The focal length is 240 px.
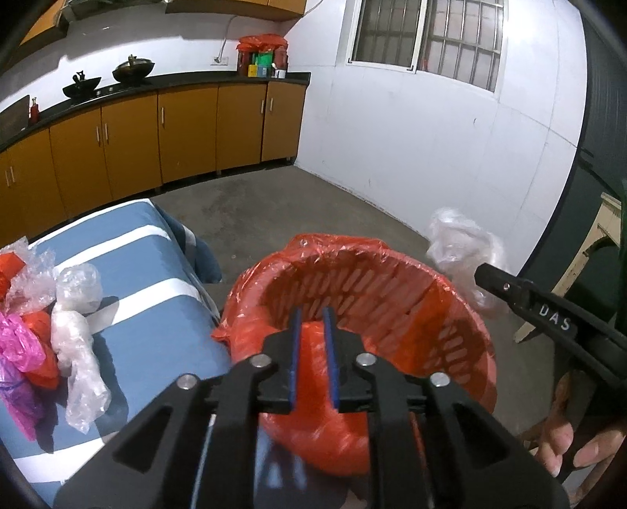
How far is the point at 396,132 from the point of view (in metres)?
1.261

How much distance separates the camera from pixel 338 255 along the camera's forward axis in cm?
30.4

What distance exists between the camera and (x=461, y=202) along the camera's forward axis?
3.662ft

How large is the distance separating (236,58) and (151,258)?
2216mm

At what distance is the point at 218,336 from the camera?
0.189 metres

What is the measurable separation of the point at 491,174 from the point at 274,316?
126.3 centimetres

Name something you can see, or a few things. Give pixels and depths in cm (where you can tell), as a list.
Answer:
- blue striped cloth (129, 255): 24.1 cm
- red plastic bag (314, 345)

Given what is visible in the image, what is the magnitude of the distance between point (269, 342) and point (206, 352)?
0.118 meters

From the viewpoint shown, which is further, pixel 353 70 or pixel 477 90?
pixel 353 70

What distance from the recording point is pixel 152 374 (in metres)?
0.143

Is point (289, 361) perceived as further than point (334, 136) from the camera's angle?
No

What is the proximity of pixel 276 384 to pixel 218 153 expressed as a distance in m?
1.766

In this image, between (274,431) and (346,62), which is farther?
(346,62)

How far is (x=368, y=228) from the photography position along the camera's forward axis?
134.7cm

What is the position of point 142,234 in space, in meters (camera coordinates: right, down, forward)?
(-0.239, -0.029, 0.276)

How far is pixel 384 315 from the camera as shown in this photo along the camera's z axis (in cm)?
35.1

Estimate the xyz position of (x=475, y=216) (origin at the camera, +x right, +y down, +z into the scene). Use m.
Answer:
(0.885, -0.214, 1.078)

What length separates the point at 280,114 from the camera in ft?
5.369
